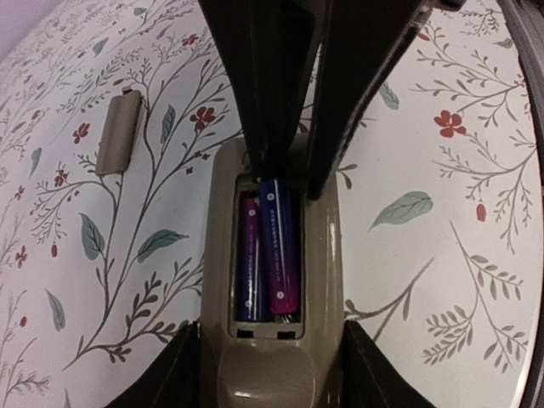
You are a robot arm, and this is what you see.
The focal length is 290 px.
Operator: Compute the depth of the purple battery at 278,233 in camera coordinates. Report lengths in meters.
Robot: 0.091 meters
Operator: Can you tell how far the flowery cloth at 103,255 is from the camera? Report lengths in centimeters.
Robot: 12.6 centimeters
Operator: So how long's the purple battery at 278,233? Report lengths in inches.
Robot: 1.7 inches
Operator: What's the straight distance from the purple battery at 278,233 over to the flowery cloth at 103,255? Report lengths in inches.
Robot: 3.7 inches
